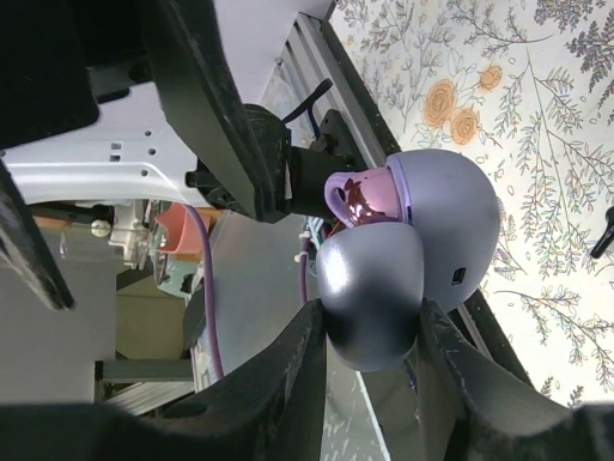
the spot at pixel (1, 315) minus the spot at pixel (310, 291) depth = 1.656 m.
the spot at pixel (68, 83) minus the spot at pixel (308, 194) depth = -0.297 m.
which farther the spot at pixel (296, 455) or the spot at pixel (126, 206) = The spot at pixel (126, 206).
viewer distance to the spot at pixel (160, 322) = 2.465 m.
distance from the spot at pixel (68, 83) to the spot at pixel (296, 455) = 0.141 m.
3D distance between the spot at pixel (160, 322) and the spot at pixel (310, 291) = 2.048 m.
